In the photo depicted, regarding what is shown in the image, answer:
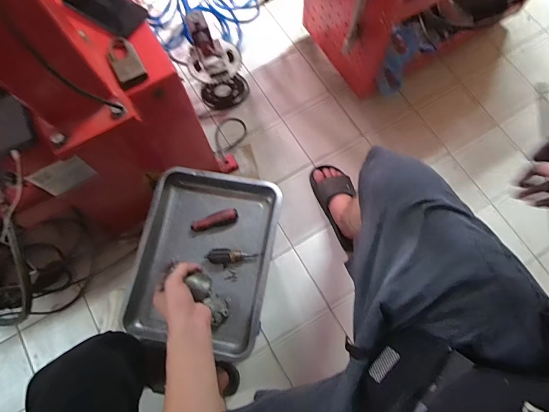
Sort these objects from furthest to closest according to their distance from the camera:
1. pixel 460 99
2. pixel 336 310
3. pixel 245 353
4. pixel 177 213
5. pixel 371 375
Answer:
pixel 460 99
pixel 336 310
pixel 177 213
pixel 245 353
pixel 371 375

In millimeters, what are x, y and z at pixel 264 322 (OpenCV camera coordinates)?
(-27, 321, 987)

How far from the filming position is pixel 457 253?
512 mm

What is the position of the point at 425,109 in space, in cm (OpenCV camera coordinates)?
(49.7, -31.5, 117.2)

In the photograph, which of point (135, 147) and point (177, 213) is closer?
point (177, 213)

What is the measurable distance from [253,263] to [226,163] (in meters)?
0.42

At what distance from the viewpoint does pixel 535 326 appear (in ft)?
1.50

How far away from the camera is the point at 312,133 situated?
3.860 ft

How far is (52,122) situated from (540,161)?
0.69 meters

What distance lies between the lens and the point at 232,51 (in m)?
1.10

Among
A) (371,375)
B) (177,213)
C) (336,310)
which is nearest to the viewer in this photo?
(371,375)

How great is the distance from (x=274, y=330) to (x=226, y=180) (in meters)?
0.44

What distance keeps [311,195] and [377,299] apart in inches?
22.81

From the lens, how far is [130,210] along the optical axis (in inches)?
41.76

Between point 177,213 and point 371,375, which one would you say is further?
point 177,213

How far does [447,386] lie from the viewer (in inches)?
17.74

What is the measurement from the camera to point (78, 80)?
511 millimetres

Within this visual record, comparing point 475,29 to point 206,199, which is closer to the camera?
point 206,199

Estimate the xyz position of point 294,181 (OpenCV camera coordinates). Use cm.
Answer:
(6.2, -7.6, 110.0)

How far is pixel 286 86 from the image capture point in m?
1.22

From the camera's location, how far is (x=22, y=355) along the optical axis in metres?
0.97

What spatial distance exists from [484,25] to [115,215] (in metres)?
1.33

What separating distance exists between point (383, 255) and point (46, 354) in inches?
37.11
